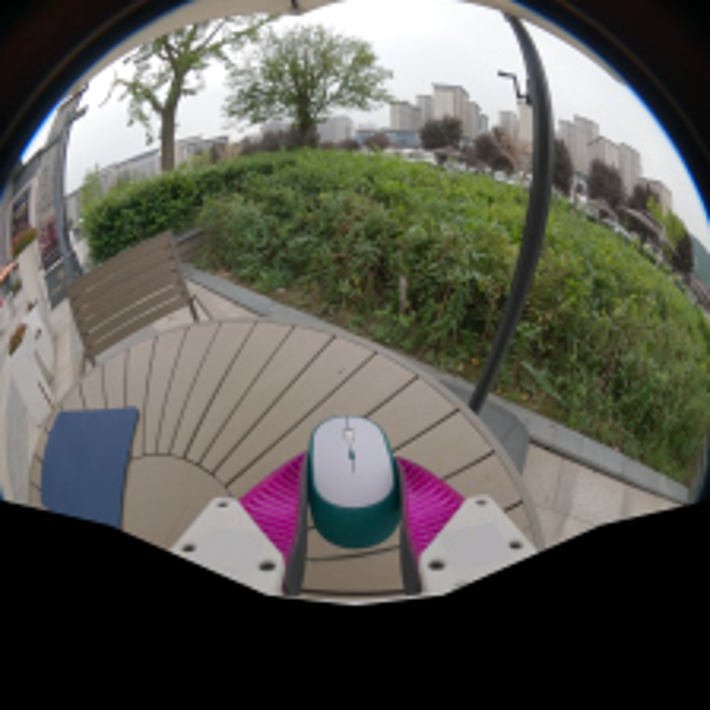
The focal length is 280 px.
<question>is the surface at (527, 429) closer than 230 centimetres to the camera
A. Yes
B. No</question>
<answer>A.</answer>
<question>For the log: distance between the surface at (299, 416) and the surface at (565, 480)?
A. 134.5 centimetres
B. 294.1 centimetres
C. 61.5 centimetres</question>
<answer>A.</answer>
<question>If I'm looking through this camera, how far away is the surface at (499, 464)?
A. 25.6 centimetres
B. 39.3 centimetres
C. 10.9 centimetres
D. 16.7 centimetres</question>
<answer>A.</answer>
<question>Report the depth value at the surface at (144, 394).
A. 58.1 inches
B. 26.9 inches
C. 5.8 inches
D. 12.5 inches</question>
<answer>D.</answer>
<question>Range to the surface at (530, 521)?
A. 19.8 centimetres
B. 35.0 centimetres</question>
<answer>A.</answer>
